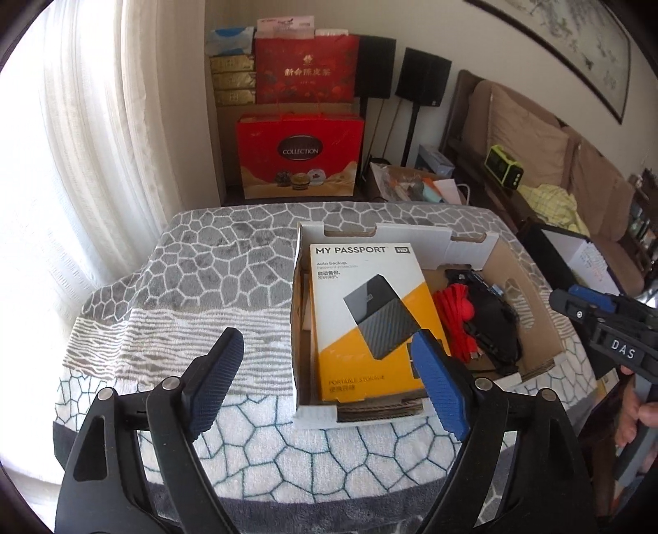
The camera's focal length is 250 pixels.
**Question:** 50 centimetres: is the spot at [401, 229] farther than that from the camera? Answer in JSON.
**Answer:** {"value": false}

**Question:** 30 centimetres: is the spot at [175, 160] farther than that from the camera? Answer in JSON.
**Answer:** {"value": true}

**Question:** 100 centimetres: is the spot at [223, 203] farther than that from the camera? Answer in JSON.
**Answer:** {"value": false}

